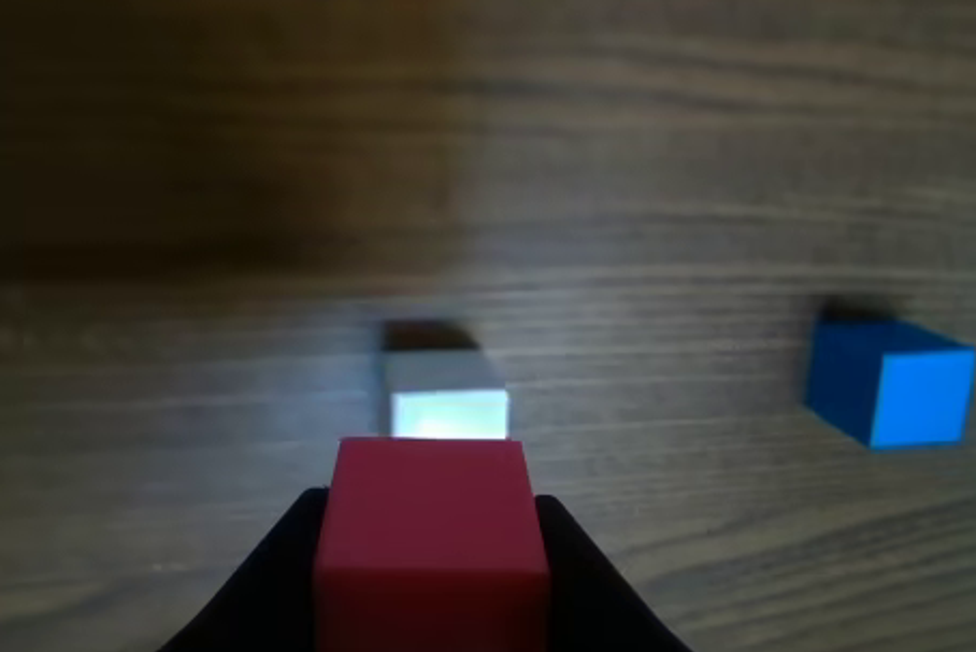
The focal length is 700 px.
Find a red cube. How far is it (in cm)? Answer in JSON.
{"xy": [428, 571], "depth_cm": 7.3}
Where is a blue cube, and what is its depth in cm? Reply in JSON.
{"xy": [893, 373], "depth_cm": 17.0}
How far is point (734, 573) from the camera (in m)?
0.211
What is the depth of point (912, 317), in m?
0.197
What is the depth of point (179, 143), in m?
0.159
